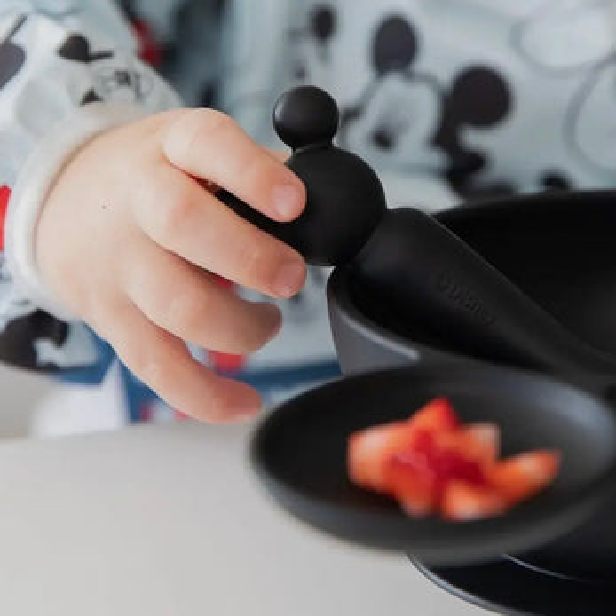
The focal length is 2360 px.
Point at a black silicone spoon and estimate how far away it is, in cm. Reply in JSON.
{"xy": [421, 258], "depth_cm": 54.1}
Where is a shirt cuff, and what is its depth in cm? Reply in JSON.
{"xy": [41, 187], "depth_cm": 63.0}
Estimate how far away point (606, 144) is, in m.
0.75
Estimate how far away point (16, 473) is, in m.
0.61
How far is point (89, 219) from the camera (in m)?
0.61
